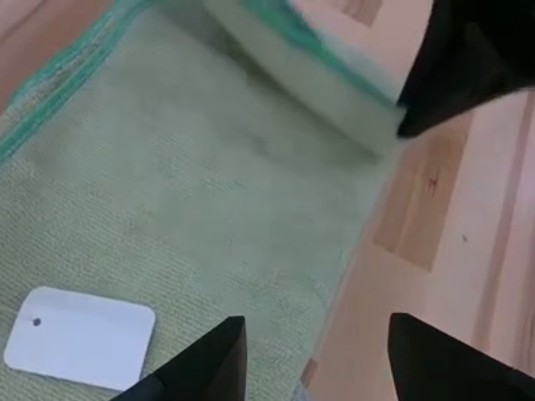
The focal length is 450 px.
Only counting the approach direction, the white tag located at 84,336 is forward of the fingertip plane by 6.6cm.
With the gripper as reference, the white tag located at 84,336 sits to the left.
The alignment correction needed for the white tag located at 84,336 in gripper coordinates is 8.8cm left and 3.9cm down.
